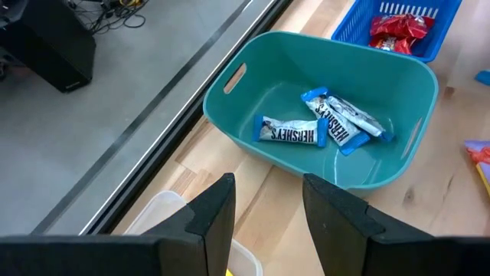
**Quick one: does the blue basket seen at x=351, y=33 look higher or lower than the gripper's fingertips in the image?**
higher

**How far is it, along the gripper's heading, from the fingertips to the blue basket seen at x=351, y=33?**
272 mm

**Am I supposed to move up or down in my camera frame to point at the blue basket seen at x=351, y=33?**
up

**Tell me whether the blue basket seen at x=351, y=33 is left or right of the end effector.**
right

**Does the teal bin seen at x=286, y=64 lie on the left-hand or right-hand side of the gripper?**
right

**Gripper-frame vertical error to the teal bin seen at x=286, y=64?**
38 mm up

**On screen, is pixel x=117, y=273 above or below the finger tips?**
below

